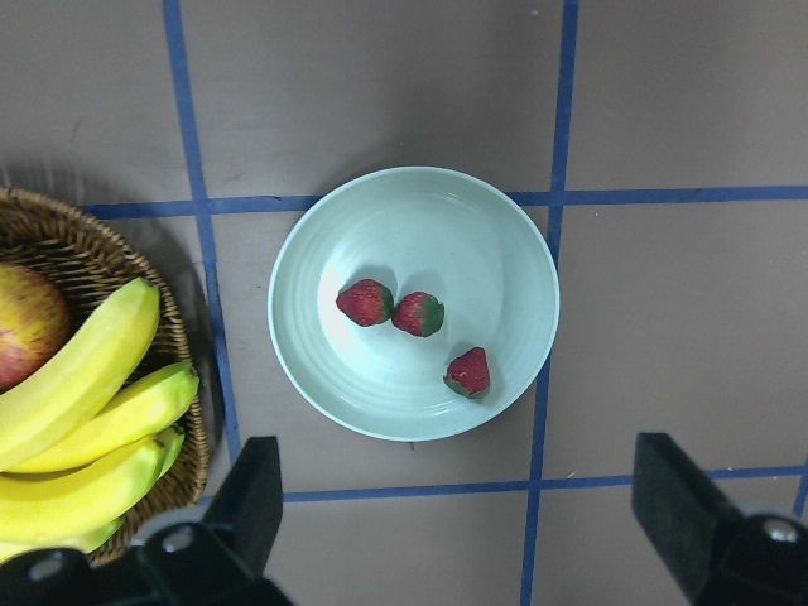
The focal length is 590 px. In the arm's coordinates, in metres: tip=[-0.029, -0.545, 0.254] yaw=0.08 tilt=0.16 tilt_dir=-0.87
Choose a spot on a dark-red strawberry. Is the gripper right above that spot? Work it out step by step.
Dark-red strawberry: pixel (366, 302)
Where the gripper would land: (404, 236)
Offset right in the picture ≈ -0.027 m
Offset up in the picture ≈ -0.036 m
Picture right, in the arm's axes = (cos(yaw), sin(yaw)) = (cos(0.08), sin(0.08)) = (0.997, 0.080)
Picture up, in the arm's axes = (-sin(yaw), cos(yaw)) = (-0.080, 0.997)
Move = offset right * picture right + offset up * picture up = -0.027 * (0.997, 0.080) + (-0.036) * (-0.080, 0.997) = (-0.024, -0.038) m
Goal = tip + move = (-0.029, -0.545) + (-0.024, -0.038) = (-0.053, -0.583) m
Length of the move = sqrt((-0.024)^2 + (-0.038)^2) = 0.045 m
Lined up (within 0.02 m)? 0.045 >= 0.02, so no
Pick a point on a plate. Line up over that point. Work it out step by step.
Plate: pixel (438, 232)
Where the gripper would land: (404, 236)
Offset right in the picture ≈ 0.023 m
Offset up in the picture ≈ 0.001 m
Picture right, in the arm's axes = (cos(yaw), sin(yaw)) = (cos(0.08), sin(0.08)) = (0.997, 0.080)
Picture up, in the arm's axes = (-sin(yaw), cos(yaw)) = (-0.080, 0.997)
Move = offset right * picture right + offset up * picture up = 0.023 * (0.997, 0.080) + 0.001 * (-0.080, 0.997) = (0.023, 0.003) m
Goal = tip + move = (-0.029, -0.545) + (0.023, 0.003) = (-0.006, -0.542) m
Length of the move = sqrt(0.023^2 + 0.003^2) = 0.023 m
Lined up to begin with (within 0.02 m)? 0.023 >= 0.02, so no
